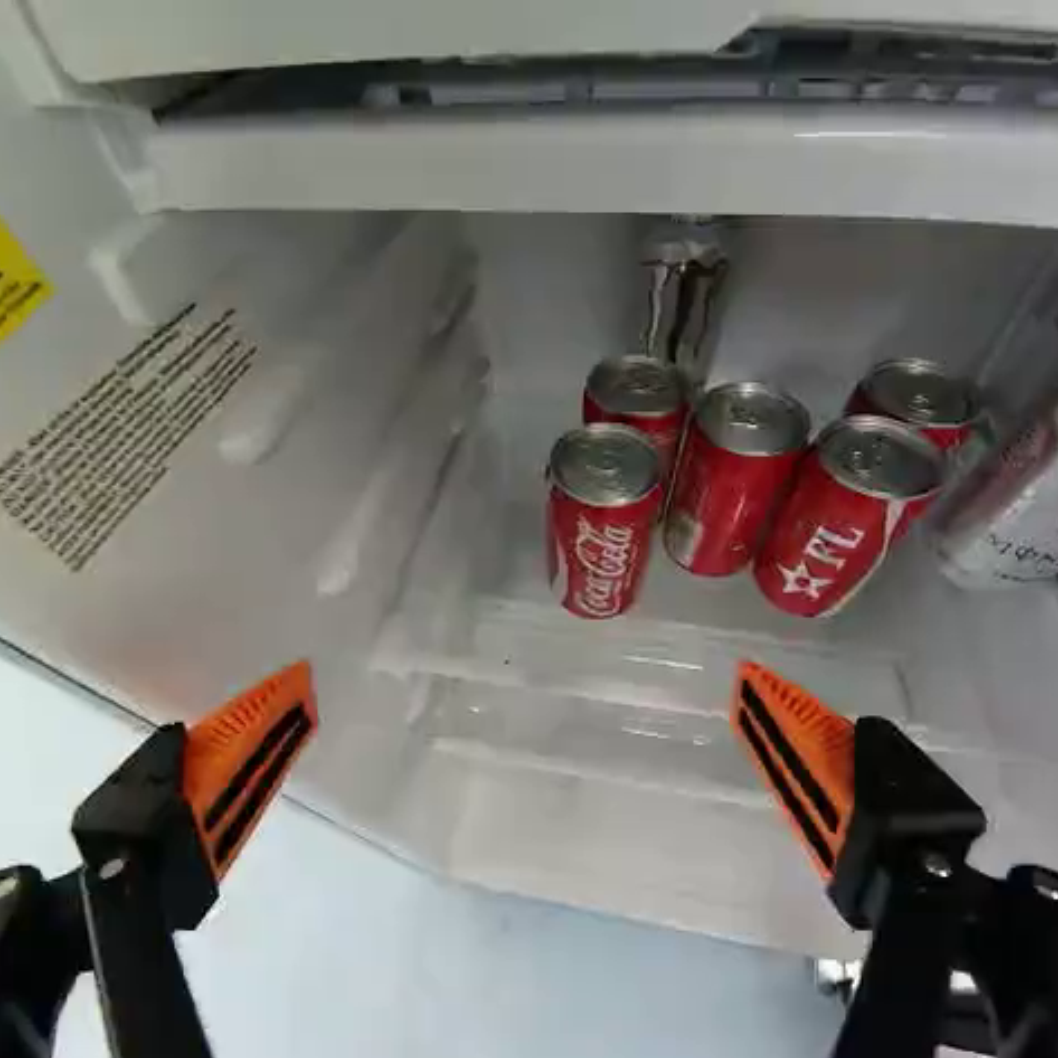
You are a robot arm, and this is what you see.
closer one (the fridge at (200, 312), the red can at (748, 435)): the fridge
width of the red can at (748, 435): 5.3 centimetres
spatial distance the red can at (748, 435) to the star at (797, 580): 8.6 centimetres
the red can at (748, 435) longest visible dimension: 10.8 centimetres
